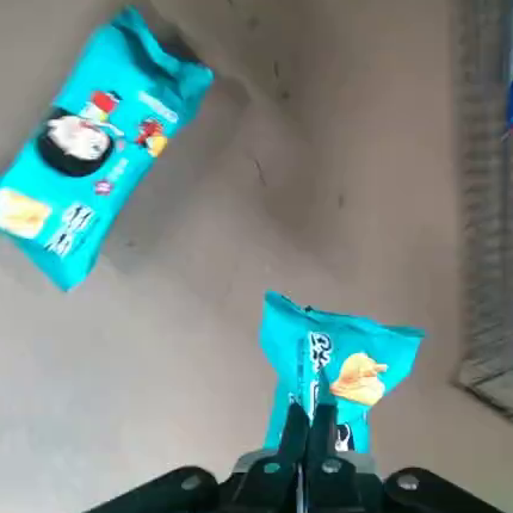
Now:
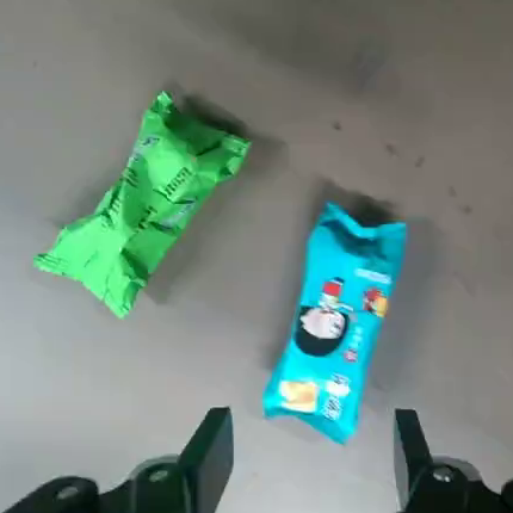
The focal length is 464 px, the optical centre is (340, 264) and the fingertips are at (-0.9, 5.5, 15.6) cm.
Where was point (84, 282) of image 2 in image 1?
out of view
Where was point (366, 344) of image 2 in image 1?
[127, 180]
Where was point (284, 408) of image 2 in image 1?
out of view
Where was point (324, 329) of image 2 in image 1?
[79, 145]
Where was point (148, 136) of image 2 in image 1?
out of view
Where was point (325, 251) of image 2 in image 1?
[109, 52]
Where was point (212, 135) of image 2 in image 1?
out of view
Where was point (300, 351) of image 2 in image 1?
[38, 161]
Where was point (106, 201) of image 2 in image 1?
out of view
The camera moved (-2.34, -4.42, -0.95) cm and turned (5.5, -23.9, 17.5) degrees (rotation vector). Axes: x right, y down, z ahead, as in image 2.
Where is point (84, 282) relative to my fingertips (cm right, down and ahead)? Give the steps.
In image 1: out of view, so can't triangulate
Estimated depth: about 25.3 cm
Right of the camera = (x - centre x) * depth / focal length = (84 - 340) * 25.3 / 464 = -14.0 cm
Down from the camera = (y - centre y) * depth / focal length = (282 - 264) * 25.3 / 464 = 1.0 cm
Offset = (right, down, depth) - fingertips = (-14.0, 1.0, 25.3) - (-0.9, 5.5, 15.6) = (-13.1, -4.5, 9.7) cm
Between the fingers? no
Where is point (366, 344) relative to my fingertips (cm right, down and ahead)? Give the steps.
In image 1: (127, 180)
Lens distortion: small
Without the rotation = (127, 180) rotated by (-5.5, 23.9, -17.5) degrees = (325, 264)
Disparity in y = 264 - 344 = -80 px
Pixels from centre = 264 - 264 = 0 px
Depth = (focal length * move down - pixels from centre * move ahead) / disparity = (464 * (-4.42) - 0 * (-0.95)) / (-80) = (-2050.88 - 0) / (-80) = -2050.88 / (-80) = 25.6 cm
Right of the camera = (x - centre x) * depth / focal length = (366 - 340) * 25.6 / 464 = 1.4 cm
Down from the camera = (y - centre y) * depth / focal length = (344 - 264) * 25.6 / 464 = 4.4 cm
Offset = (right, down, depth) - fingertips = (1.4, 4.4, 25.6) - (-0.9, 5.5, 15.6) = (2.3, -1.1, 10.0) cm
Between the fingers? no
